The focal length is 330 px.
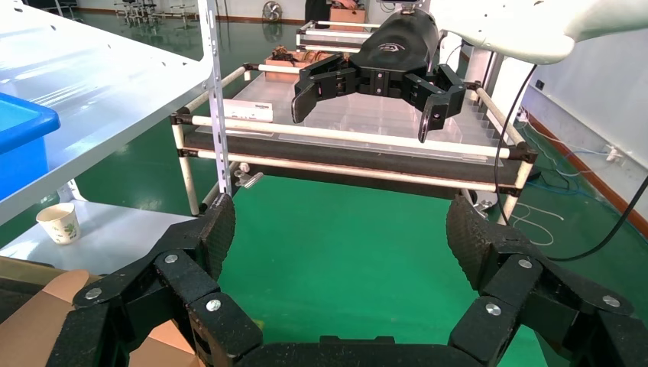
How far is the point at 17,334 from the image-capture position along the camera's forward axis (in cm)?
39.7

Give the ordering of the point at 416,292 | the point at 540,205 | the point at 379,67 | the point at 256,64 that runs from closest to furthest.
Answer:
1. the point at 379,67
2. the point at 416,292
3. the point at 256,64
4. the point at 540,205

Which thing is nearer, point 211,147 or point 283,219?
point 283,219

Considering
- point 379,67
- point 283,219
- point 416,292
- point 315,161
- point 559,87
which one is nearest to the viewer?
point 379,67

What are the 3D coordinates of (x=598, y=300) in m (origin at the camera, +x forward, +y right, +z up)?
(0.090, 0.075, -0.031)

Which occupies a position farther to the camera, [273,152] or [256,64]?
[256,64]

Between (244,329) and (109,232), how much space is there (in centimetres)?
87.2

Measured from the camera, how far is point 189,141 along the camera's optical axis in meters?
1.060

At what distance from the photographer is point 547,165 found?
2.554m

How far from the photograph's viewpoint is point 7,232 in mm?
1541

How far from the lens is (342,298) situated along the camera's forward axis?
1.803ft

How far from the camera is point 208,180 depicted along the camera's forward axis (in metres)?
2.041

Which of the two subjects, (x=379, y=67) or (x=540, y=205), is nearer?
(x=379, y=67)

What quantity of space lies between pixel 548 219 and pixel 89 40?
2.300 m

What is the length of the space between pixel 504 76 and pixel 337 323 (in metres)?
1.480

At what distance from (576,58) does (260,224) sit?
9.978ft

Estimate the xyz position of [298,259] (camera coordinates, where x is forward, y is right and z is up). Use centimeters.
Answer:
(61.6, -4.9, -13.3)

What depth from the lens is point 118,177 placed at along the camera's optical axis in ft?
7.110

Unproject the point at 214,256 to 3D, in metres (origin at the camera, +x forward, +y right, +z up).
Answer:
(0.126, -0.042, -0.026)

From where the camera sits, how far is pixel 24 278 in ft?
2.049

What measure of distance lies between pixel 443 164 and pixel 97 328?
0.967m

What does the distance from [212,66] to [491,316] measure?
0.661 metres

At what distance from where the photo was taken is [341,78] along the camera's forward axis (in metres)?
0.297
